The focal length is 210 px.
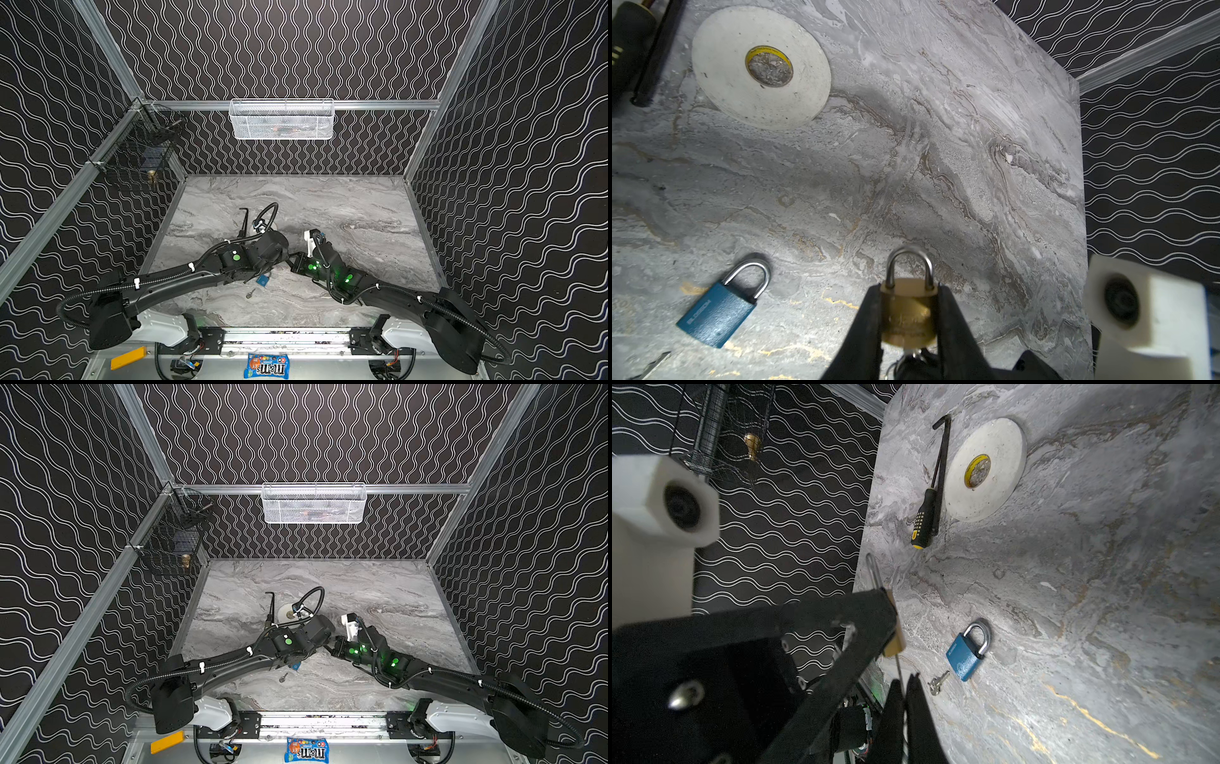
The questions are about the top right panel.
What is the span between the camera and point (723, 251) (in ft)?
0.620

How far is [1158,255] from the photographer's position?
0.438 m

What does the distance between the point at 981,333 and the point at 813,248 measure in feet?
0.891

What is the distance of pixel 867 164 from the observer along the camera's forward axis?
0.872 feet

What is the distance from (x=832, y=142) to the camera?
248mm

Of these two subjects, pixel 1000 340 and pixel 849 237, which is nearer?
pixel 849 237

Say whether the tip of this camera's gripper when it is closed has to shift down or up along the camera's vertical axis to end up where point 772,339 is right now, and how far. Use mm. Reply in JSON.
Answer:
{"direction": "down", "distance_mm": 90}

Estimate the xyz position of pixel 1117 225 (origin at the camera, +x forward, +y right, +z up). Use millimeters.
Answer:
(505, 493, -106)

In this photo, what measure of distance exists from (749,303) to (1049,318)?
18.82 inches

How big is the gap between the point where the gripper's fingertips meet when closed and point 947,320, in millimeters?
30

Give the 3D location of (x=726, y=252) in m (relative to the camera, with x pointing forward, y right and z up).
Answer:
(0.190, -0.164, -0.063)

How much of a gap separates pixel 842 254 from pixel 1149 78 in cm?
78.9

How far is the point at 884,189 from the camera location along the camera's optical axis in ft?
0.890

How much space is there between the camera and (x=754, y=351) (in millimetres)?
190

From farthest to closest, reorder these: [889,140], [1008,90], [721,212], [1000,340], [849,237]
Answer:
[1008,90] → [1000,340] → [889,140] → [849,237] → [721,212]

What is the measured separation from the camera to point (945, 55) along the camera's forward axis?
359 mm

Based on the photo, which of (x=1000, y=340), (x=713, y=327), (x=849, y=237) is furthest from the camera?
(x=1000, y=340)

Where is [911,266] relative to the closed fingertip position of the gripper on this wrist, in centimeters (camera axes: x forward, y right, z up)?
(18.2, 0.1, -5.6)

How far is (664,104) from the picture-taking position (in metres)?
0.182

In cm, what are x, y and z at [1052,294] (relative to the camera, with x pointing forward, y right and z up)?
(41.4, 27.6, -21.3)

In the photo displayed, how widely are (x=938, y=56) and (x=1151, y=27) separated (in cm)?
54.0

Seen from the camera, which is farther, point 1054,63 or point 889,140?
point 1054,63

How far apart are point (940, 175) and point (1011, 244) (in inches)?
7.31

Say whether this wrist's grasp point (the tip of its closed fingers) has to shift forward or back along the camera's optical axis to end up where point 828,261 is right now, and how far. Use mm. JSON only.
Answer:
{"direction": "forward", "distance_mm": 135}

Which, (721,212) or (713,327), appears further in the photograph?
(721,212)

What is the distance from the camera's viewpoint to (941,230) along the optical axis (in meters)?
0.307

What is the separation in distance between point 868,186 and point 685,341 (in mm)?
195
